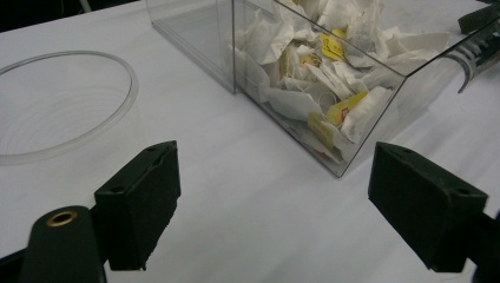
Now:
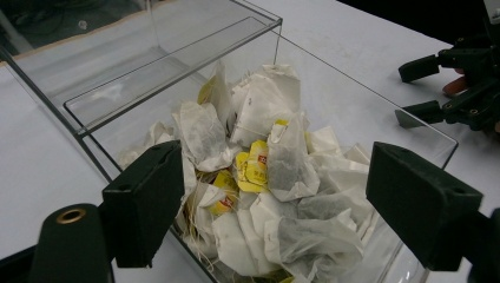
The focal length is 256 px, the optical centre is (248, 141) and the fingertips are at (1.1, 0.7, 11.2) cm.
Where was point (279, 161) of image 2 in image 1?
[357, 34]
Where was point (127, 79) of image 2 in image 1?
out of view
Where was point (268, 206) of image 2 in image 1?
[344, 68]
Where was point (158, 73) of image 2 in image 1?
out of view
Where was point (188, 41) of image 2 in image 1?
out of view
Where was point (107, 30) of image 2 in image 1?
out of view
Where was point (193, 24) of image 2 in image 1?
out of view
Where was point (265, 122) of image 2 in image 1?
[343, 18]
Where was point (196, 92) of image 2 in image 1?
out of view
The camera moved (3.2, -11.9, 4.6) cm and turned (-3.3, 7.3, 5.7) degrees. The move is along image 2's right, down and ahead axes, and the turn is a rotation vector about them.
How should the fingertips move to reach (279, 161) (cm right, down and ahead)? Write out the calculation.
In image 1: (357, 34)
Lens distortion: small
Corrected for the turn = (357, 34) rotated by (3.3, -7.3, -5.7) degrees = (311, 13)
Shift in y = 13 - 161 = -148 px
Pixels from centre = 13 - 141 = -128 px
Depth = (focal length × move down - pixels from centre × move ahead) / shift = (256 × (-11.9) - (-128) × 4.6) / (-148) = (-3046.4 - (-588.8)) / (-148) = -2457.6 / (-148) = 16.6 cm
Right of the camera = (x - centre x) × depth / focal length = (279 - 248) × 16.6 / 256 = 2.0 cm
Down from the camera = (y - centre y) × depth / focal length = (161 - 141) × 16.6 / 256 = 1.3 cm
Offset = (right, down, depth) - fingertips = (2.0, 1.3, 16.6) - (1.1, 0.7, 11.2) = (0.9, 0.6, 5.4) cm
Is that point where the fingertips would close? no
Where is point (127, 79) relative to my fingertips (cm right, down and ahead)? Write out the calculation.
In image 1: out of view, so can't triangulate
Depth ≈ 14.0 cm
Right of the camera = (x - centre x) × depth / focal length = (127 - 248) × 14.0 / 256 = -6.6 cm
Down from the camera = (y - centre y) × depth / focal length = (79 - 141) × 14.0 / 256 = -3.4 cm
Offset = (right, down, depth) - fingertips = (-6.6, -3.4, 14.0) - (1.1, 0.7, 11.2) = (-7.7, -4.1, 2.8) cm
Is that point where the fingertips would close? no
